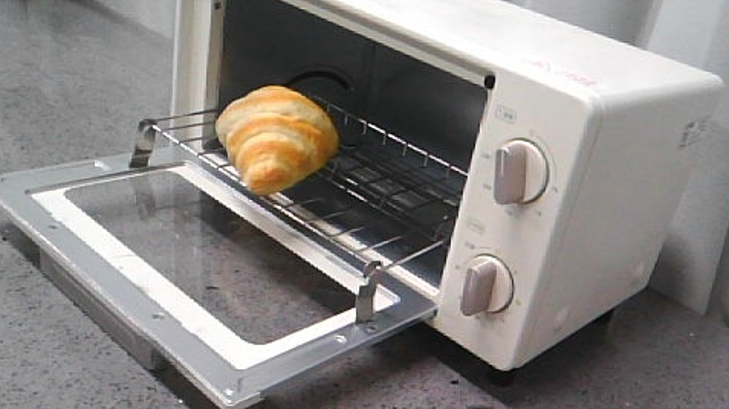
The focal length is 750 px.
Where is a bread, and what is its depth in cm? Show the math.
Position in the image: (277, 136)
Opposite edges: (231, 159), (323, 111)
Span in the image = sqrt((323 - 231)^2 + (159 - 111)^2) = 104 px
True span ≈ 7.5 cm
Depth = focal length * true span / span in the image = 750 * 7.5 / 104 = 54.1 cm
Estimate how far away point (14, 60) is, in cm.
84.0
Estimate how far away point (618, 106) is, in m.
0.418
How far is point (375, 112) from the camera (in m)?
0.752
